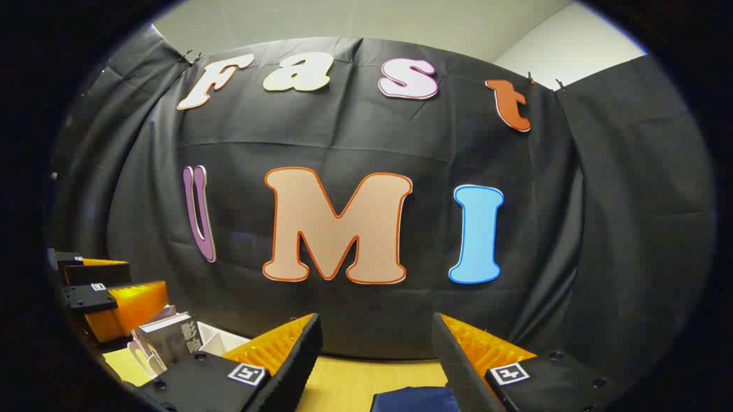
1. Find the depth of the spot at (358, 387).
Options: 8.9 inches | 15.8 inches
15.8 inches
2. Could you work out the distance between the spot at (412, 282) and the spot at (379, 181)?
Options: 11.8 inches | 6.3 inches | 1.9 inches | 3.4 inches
11.8 inches
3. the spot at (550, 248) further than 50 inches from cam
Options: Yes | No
No
